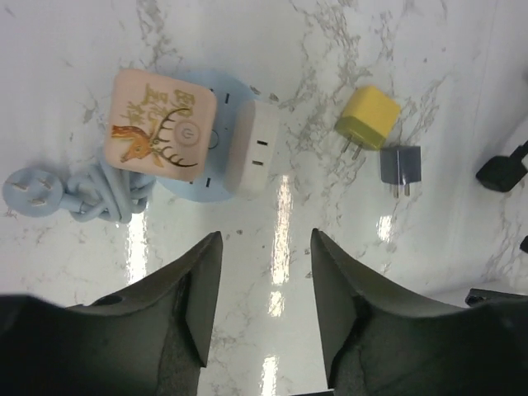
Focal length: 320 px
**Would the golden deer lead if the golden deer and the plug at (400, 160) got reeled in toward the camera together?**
yes

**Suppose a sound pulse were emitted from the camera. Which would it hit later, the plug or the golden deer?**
the plug

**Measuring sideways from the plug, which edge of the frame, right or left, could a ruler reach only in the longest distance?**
left

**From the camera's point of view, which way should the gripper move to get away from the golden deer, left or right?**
right

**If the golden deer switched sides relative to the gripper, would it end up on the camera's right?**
yes

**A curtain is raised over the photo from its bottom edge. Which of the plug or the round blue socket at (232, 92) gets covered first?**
the plug

